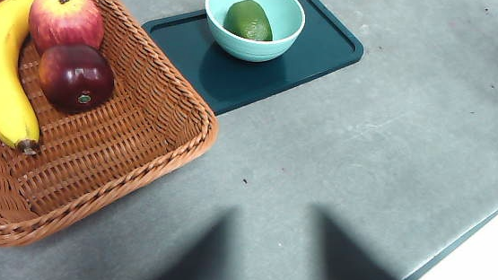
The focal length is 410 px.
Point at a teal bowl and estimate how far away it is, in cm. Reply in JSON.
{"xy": [288, 13], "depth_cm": 51.1}
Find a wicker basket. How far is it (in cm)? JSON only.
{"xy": [152, 127], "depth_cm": 41.2}
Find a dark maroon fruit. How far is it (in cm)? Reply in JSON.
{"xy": [75, 78], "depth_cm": 36.8}
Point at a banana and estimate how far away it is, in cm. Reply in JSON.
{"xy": [4, 82], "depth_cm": 36.5}
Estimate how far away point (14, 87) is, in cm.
36.6
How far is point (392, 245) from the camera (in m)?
0.392
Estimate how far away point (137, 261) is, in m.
0.338
